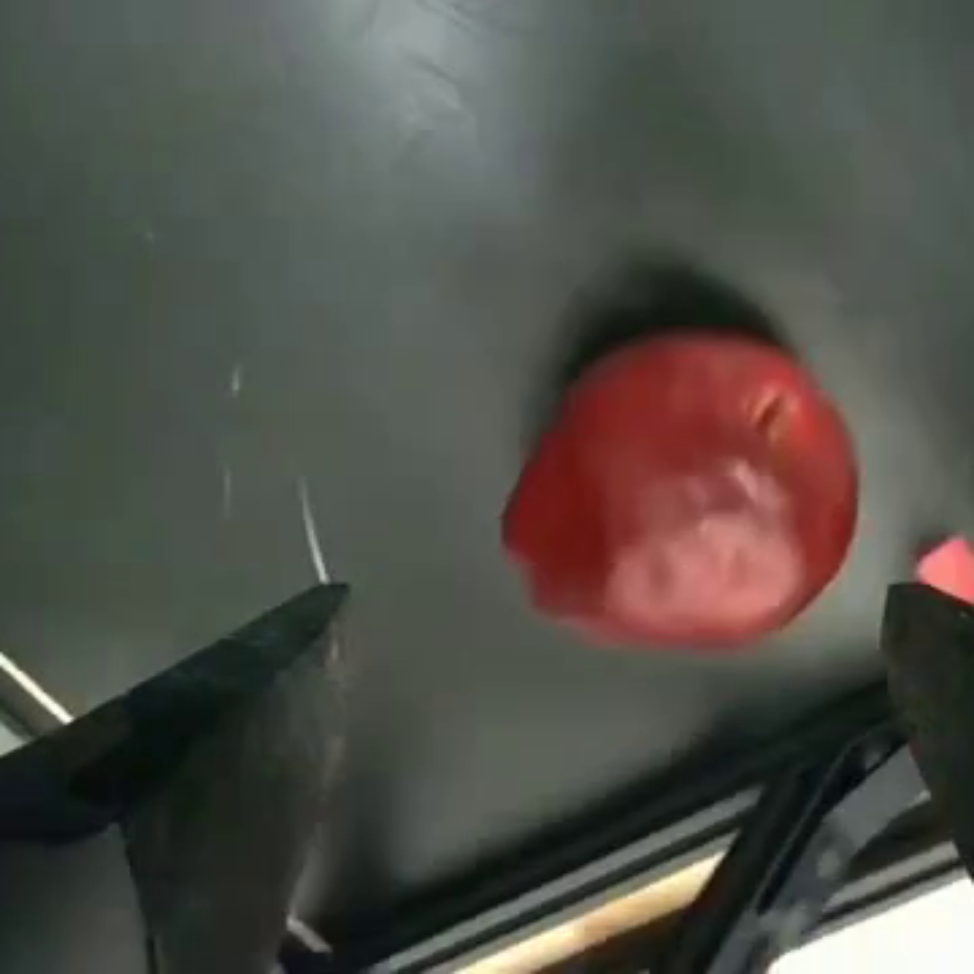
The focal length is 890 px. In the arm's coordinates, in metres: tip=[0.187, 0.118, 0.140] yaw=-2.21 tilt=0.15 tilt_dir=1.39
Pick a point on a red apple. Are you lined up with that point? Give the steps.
Red apple: pixel (685, 493)
Where the gripper would land: (667, 389)
Gap right in the image ≈ 0.005 m
Gap up in the image ≈ -0.019 m
Image right, in the arm's axes = (cos(yaw), sin(yaw)) = (cos(-2.21), sin(-2.21)) = (-0.597, -0.803)
Image up, in the arm's axes = (-sin(yaw), cos(yaw)) = (0.803, -0.597)
Move = gap right * image right + gap up * image up = 0.005 * (-0.597, -0.803) + (-0.019) * (0.803, -0.597) = (-0.018, 0.007) m
New position = tip + move = (0.187, 0.118) + (-0.018, 0.007) = (0.169, 0.125) m
Distance to move = sqrt((-0.018)^2 + 0.007^2) = 0.019 m
Lined up (within 0.02 m)? 0.019 < 0.02, so yes
